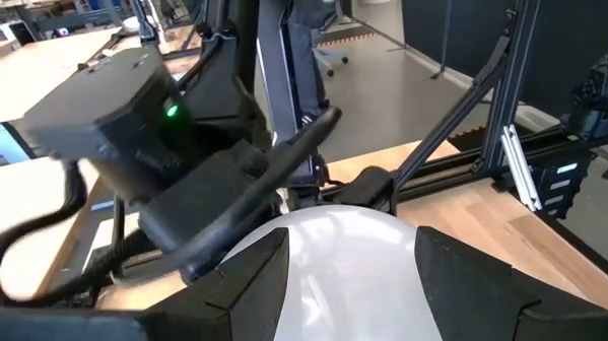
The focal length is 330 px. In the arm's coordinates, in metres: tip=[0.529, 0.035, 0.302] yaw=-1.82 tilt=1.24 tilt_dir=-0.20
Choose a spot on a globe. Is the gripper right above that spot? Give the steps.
Globe: pixel (350, 274)
Spot straight below the gripper: (360, 264)
Offset right in the picture: about -0.004 m
Offset up in the picture: about -0.003 m
Picture right, in the arm's axes = (cos(yaw), sin(yaw)) = (cos(-1.82), sin(-1.82)) = (-0.247, -0.969)
Picture up, in the arm's axes = (-sin(yaw), cos(yaw)) = (0.969, -0.247)
Move = offset right * picture right + offset up * picture up = -0.004 * (-0.247, -0.969) + (-0.003) * (0.969, -0.247) = (-0.002, 0.005) m
Target = tip + move = (0.529, 0.035) + (-0.002, 0.005) = (0.527, 0.040) m
Length of the move = sqrt((-0.002)^2 + 0.005^2) = 0.005 m
Lined up (within 0.02 m)? 0.005 < 0.02, so yes
